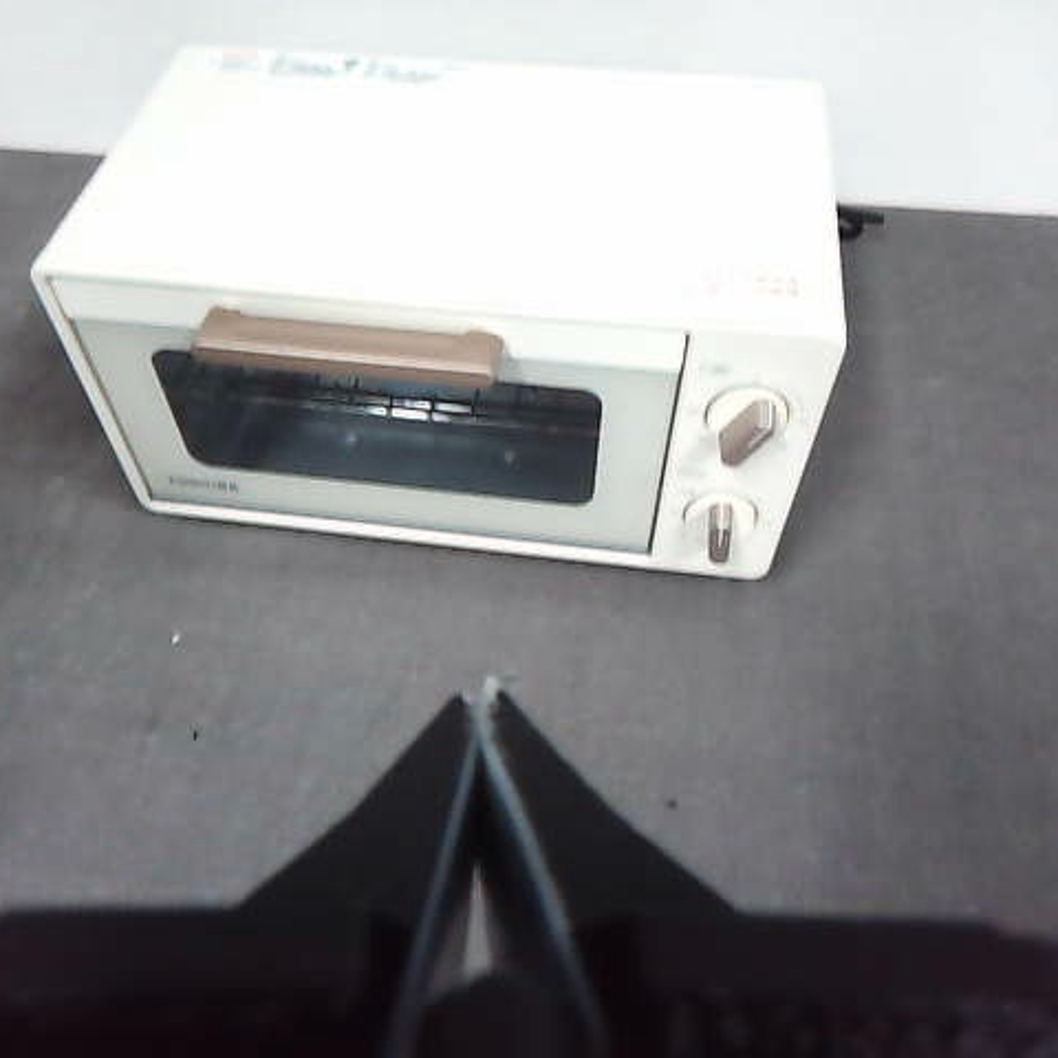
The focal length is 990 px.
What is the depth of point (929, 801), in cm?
50.5
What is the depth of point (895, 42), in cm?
70.4
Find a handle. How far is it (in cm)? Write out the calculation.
Location: (232, 340)
Edge pixels: (198, 335), (499, 361)
Size in pixels = sqrt((499 - 198)**2 + (361 - 335)**2) = 302 px
True size ~ 13.5 cm
Distance from the camera = focal length * true size / size in pixels = 990 * 13.5 / 302 = 44.3 cm
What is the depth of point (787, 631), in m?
0.565
